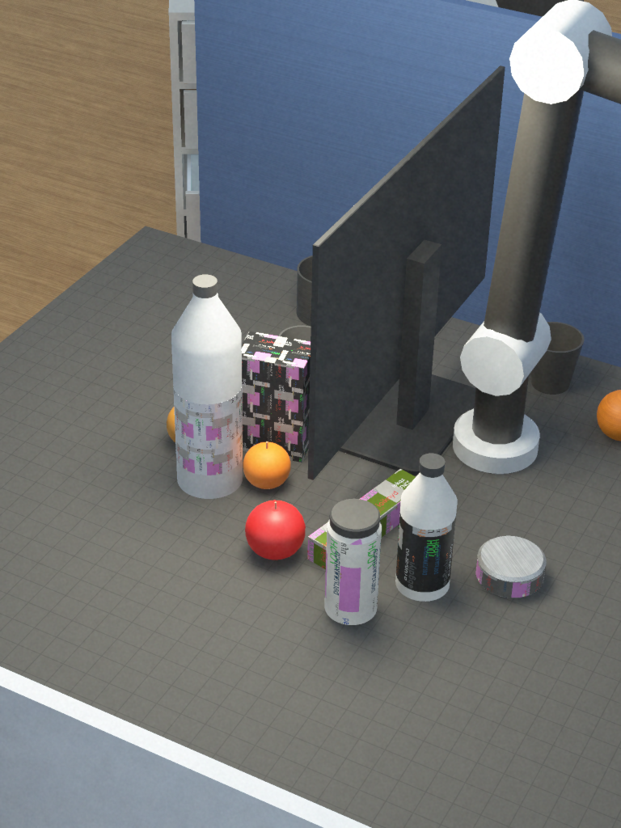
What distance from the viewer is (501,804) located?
5.657 ft

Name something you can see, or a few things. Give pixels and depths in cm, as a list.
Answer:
- jar (352, 561): 186.9 cm
- can (510, 567): 197.5 cm

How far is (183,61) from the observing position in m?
3.260

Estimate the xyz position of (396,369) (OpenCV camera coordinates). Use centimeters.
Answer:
(11.7, -6.0, 218.2)

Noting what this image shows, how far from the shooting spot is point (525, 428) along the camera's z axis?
86.71 inches

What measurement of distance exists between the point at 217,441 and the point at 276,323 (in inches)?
17.10

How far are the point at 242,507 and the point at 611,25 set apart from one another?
135.35 inches

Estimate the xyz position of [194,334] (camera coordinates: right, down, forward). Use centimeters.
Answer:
(-14.3, -9.8, 198.4)

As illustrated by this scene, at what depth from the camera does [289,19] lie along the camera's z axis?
2.569 metres

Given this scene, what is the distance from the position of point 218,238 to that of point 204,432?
2.943ft

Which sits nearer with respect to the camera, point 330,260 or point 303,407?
point 330,260

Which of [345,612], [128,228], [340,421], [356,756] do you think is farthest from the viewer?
[128,228]

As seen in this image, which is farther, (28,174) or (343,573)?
(28,174)

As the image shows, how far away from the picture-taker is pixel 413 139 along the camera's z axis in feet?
8.458

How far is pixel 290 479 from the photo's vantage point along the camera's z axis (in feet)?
7.088

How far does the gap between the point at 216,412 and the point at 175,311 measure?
1.567 feet

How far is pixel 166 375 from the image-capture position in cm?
234.7

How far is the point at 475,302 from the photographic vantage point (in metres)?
2.691
